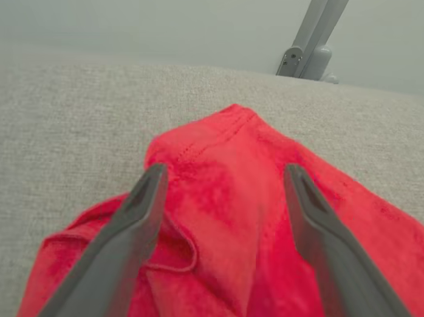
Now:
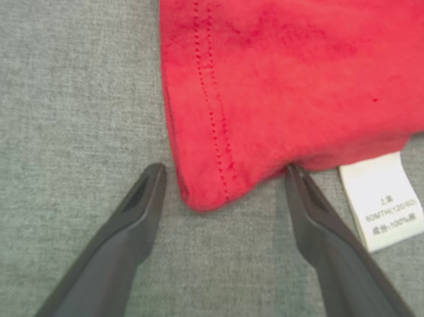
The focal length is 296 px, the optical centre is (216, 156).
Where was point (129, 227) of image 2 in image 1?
on the gripper
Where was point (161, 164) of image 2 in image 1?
moved
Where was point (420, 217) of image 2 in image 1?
out of view
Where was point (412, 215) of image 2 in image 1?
out of view
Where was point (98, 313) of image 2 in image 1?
on the gripper
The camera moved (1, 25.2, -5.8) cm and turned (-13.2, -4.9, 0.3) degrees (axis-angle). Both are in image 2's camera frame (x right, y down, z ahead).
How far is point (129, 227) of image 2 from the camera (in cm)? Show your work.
Same point in image 1: it moves with the camera, so can't triangulate
Depth ≈ 7.7 cm
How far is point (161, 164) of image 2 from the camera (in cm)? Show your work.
Same point in image 1: it moved, so can't triangulate
Depth ≈ 9.7 cm
